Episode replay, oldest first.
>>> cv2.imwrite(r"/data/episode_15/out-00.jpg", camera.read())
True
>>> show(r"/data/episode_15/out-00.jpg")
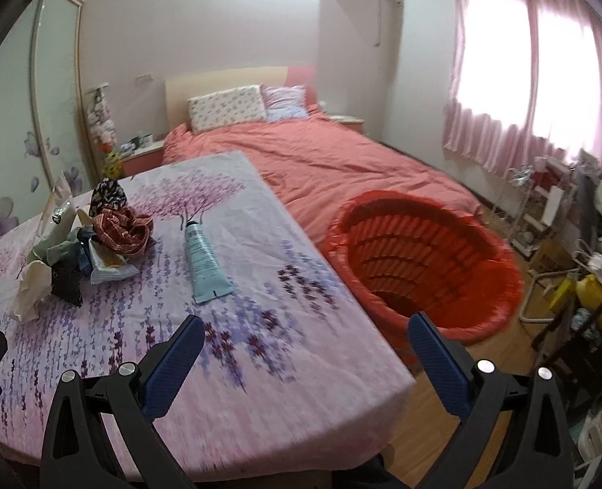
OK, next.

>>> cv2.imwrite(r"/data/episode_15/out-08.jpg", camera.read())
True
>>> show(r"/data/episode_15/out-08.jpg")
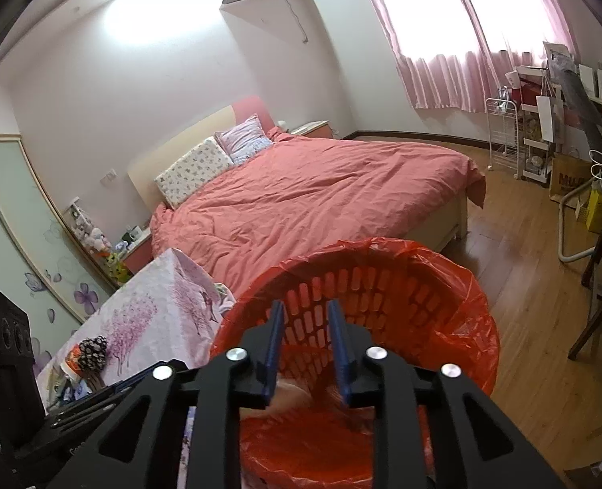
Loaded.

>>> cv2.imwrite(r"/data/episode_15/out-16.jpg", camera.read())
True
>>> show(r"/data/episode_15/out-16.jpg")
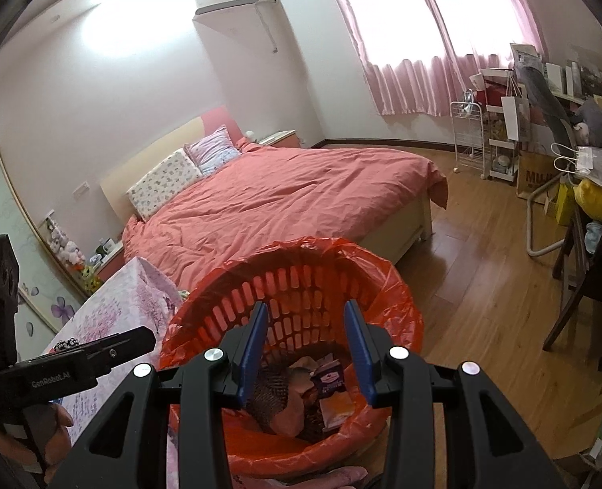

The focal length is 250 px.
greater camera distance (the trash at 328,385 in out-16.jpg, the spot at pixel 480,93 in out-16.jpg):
the spot at pixel 480,93 in out-16.jpg
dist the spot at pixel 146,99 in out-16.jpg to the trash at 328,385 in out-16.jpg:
259.1 cm
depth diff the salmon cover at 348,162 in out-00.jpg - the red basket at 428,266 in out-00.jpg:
78.6 cm
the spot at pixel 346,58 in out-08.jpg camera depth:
222.3 cm
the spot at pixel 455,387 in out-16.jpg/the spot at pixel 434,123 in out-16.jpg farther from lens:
the spot at pixel 434,123 in out-16.jpg
